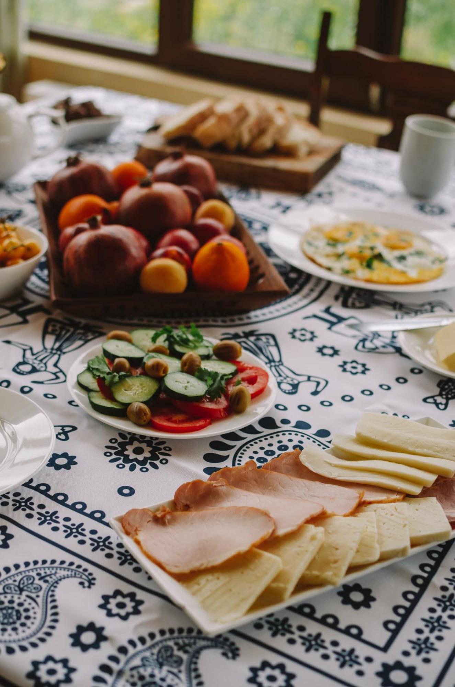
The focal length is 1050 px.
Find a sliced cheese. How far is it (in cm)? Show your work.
Position in the image: (352, 474)
Opposite edges: (300, 457), (420, 491)
Apparent size = √((420 − 300)² + (491 − 457)²) = 125 px
True size ≈ 10.6 cm
Depth = focal length × true size / apparent size = 1050 × 10.6 / 125 = 89.0 cm
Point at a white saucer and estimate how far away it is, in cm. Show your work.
Position in the image: (203, 433)
Opposite edges: (69, 392), (267, 410)
Apparent size = √((267 − 69)² + (410 − 392)²) = 199 px
True size ≈ 18.3 cm
Depth = focal length × true size / apparent size = 1050 × 18.3 / 199 = 96.6 cm
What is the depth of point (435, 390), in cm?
107.5
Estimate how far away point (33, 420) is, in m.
0.926
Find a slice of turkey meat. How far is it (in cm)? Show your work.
Position in the image: (196, 534)
Opposite edges: (130, 536), (273, 530)
Apparent size = √((273 − 130)² + (536 − 530)²) = 143 px
True size ≈ 11.1 cm
Depth = focal length × true size / apparent size = 1050 × 11.1 / 143 = 81.5 cm
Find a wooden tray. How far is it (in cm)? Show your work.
Position in the image: (159, 303)
Opposite edges: (50, 270), (285, 294)
Apparent size = √((285 − 50)² + (294 − 270)²) = 236 px
True size ≈ 26.1 cm
Depth = focal length × true size / apparent size = 1050 × 26.1 / 236 = 116.1 cm
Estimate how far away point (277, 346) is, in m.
1.131
